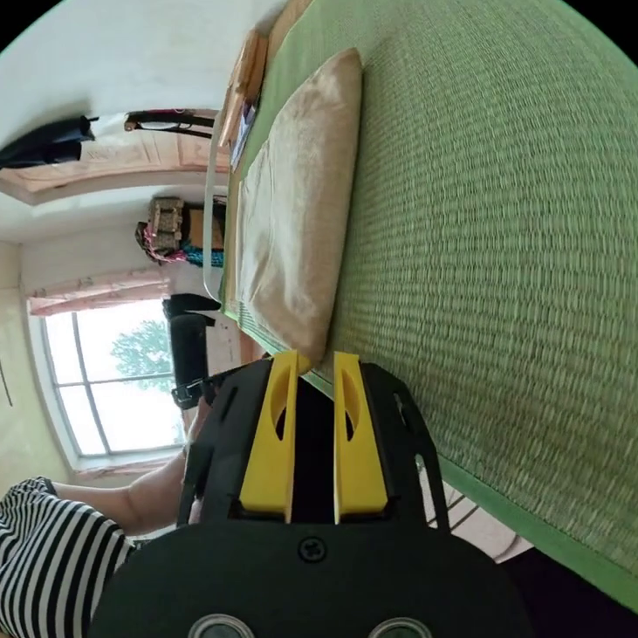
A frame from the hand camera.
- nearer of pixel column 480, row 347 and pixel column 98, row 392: pixel column 480, row 347
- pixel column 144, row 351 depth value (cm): 341.7
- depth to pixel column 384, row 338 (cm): 19.9
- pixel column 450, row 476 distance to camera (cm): 12.9
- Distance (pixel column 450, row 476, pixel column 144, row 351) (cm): 442.5
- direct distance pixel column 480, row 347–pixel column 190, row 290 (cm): 393.1
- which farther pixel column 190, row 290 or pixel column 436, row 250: pixel column 190, row 290
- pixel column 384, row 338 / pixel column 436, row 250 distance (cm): 8.1
